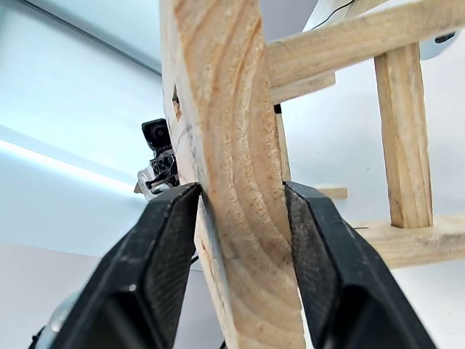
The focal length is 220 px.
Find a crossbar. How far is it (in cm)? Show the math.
Location: (349, 43)
Endpoints: (360, 16), (372, 57)
Apparent span = √((372 − 360)² + (57 − 16)²) = 43 px
Real span ≈ 1.8 cm
Depth = focal length × real span / apparent span = 220 × 1.8 / 43 = 9.2 cm
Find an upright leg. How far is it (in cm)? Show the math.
Location: (403, 139)
Endpoints: (396, 49), (413, 227)
Apparent span = √((413 − 396)² + (227 − 49)²) = 179 px
Real span ≈ 9.0 cm
Depth = focal length × real span / apparent span = 220 × 9.0 / 179 = 11.1 cm
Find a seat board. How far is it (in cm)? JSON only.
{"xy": [219, 109], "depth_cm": 8.1}
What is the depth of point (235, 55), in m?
0.081
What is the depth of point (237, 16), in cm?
7.8
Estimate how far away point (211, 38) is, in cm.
7.9
